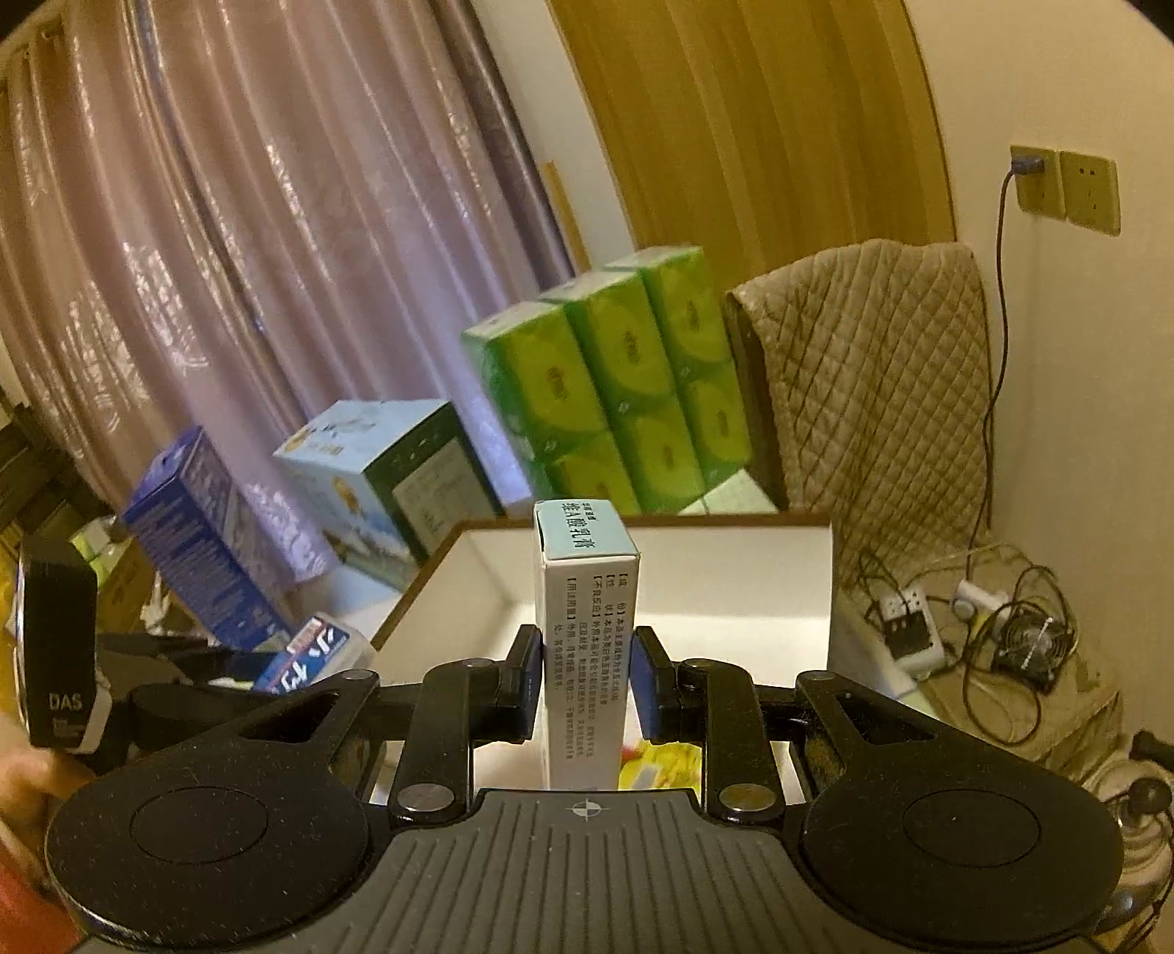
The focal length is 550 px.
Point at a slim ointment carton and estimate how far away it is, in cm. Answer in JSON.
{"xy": [588, 561], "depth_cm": 10.8}
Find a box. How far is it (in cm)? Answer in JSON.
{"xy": [389, 475], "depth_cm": 49.9}
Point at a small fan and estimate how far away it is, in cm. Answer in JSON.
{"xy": [1037, 643], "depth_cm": 56.6}
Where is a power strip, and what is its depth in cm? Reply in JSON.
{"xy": [927, 660], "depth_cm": 63.2}
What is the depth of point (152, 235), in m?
1.039
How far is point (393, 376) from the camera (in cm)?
143.9
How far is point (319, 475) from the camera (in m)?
0.560
